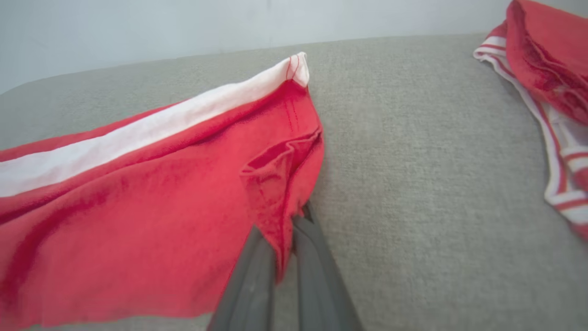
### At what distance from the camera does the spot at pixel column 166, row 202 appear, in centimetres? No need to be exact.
Roughly 15 cm from the viewpoint.

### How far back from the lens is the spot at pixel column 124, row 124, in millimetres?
The camera is 206 mm from the spot at pixel column 124, row 124.

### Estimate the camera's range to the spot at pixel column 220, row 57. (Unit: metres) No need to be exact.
Close to 0.29 m.

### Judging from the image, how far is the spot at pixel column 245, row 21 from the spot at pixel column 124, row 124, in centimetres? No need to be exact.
Straight line: 29 cm.

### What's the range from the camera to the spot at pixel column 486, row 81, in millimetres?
Roughly 166 mm from the viewpoint.

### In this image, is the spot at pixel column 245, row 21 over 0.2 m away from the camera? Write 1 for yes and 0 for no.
1

